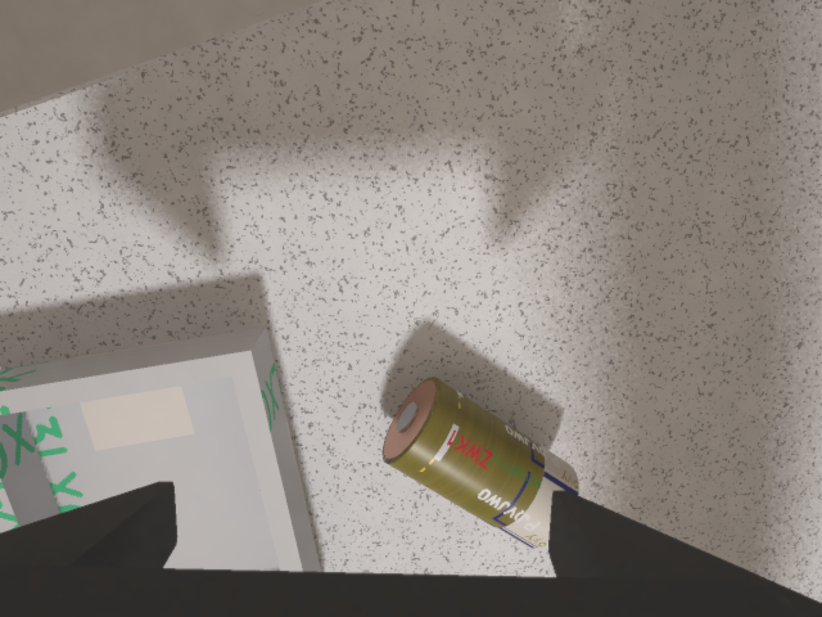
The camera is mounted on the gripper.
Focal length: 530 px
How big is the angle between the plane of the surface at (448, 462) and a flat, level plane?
1°
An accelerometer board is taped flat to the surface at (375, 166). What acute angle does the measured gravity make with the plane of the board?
90°
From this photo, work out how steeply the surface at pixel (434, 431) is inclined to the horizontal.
22°
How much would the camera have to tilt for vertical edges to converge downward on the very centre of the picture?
15°
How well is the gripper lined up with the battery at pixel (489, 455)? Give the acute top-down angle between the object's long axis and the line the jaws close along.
34°
